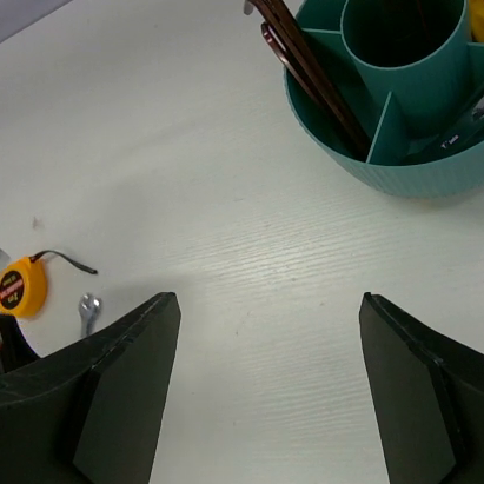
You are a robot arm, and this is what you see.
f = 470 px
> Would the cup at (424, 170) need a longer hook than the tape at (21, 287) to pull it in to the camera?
No
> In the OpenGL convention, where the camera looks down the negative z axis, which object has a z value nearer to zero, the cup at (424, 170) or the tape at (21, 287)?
The cup
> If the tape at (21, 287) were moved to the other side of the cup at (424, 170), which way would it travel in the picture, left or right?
Right
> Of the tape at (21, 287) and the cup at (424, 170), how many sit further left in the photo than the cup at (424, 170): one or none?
One
